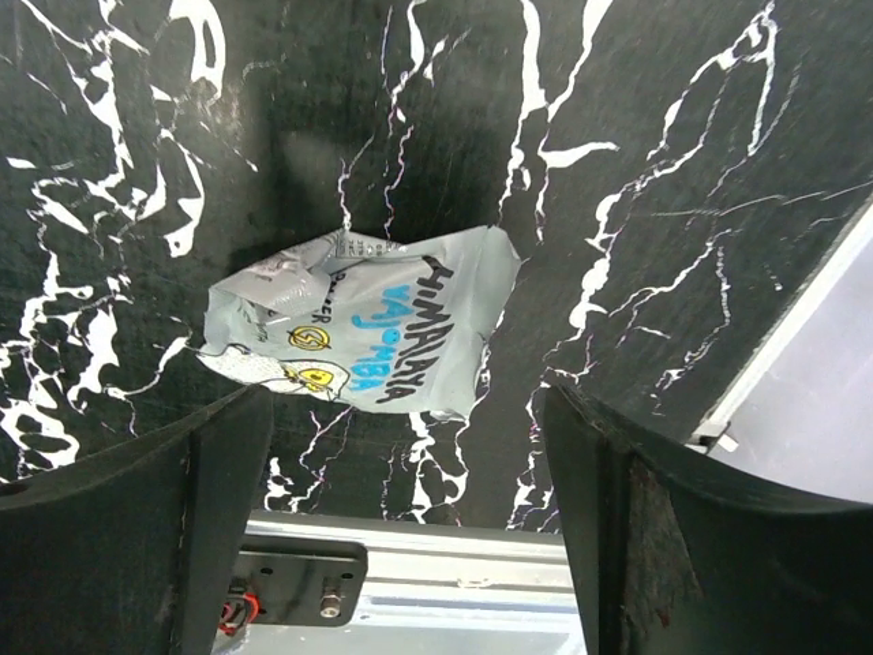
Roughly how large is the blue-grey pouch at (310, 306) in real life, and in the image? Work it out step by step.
Physical size ≈ 9.6 cm
Edges: (209, 297), (495, 325)
Size in pixels = sqrt((495 - 209)^2 + (325 - 297)^2) = 287 px
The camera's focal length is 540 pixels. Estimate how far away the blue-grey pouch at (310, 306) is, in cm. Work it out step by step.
Depth = focal length * physical size / size in pixels = 540 * 9.6 / 287 = 18.1 cm
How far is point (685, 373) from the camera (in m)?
0.22
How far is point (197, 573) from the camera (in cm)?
9.5
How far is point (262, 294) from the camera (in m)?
0.16
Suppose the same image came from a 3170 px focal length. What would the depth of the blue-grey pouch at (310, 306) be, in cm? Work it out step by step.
Depth = focal length * physical size / size in pixels = 3170 * 9.6 / 287 = 106.0 cm
